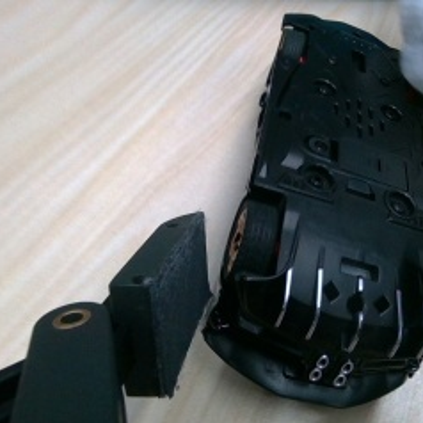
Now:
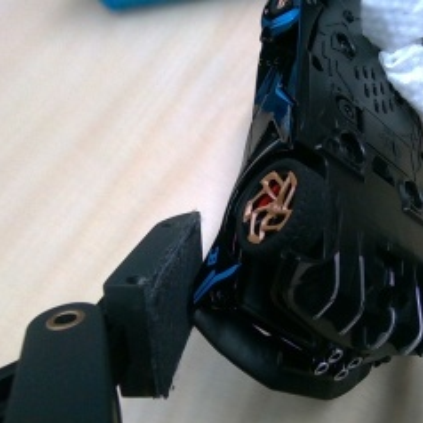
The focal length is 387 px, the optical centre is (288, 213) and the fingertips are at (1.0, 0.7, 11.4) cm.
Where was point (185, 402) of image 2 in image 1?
[192, 405]
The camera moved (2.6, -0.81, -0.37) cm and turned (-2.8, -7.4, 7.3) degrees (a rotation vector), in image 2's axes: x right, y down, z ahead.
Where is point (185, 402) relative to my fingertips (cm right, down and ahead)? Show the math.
Same point in image 1: (192, 405)
Lens distortion: small
Without the rotation = (192, 405) rotated by (2.8, 7.4, -7.3) degrees = (268, 386)
Shift in x = 268 − 185 = 83 px
Pixels from centre = 268 − 288 = -20 px
Depth = (focal length × move right − pixels from centre × move ahead) ÷ shift = (387 × 2.6 − (-20) × (-0.37)) ÷ 83 = (1006.2 − 7.4) ÷ 83 = 998.8 ÷ 83 = 12.0 cm
Right of the camera = (x − centre x) × depth ÷ focal length = (185 − 288) × 12.0 ÷ 387 = -3.2 cm
Down from the camera = (y − centre y) × depth ÷ focal length = (402 − 213) × 12.0 ÷ 387 = 5.9 cm
Offset = (right, down, depth) − fingertips = (-3.2, 5.9, 12.0) − (1.0, 0.7, 11.4) = (-4.2, 5.2, 0.6) cm
Between the fingers? no
